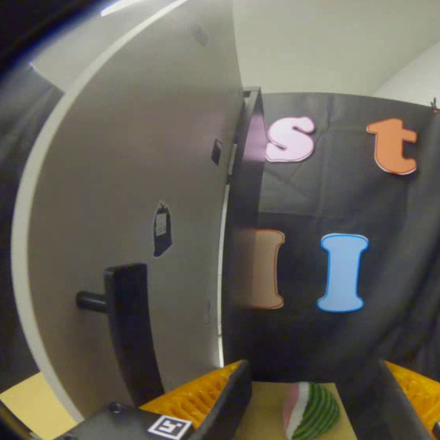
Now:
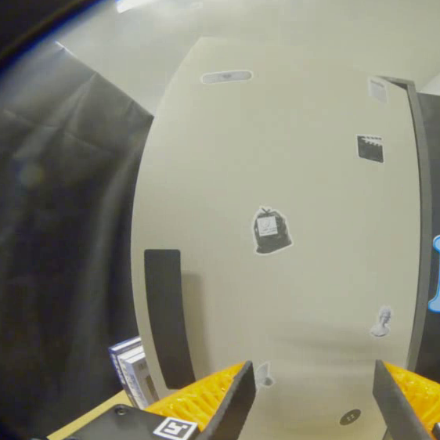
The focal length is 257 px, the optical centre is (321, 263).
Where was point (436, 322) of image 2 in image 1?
[324, 321]
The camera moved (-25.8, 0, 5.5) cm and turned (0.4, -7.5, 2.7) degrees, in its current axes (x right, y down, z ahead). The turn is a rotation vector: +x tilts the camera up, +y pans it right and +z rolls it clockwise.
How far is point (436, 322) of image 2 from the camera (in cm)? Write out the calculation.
Match in image 1: (324, 321)
Lens distortion: too large to triangulate
Estimated depth ≈ 83.5 cm
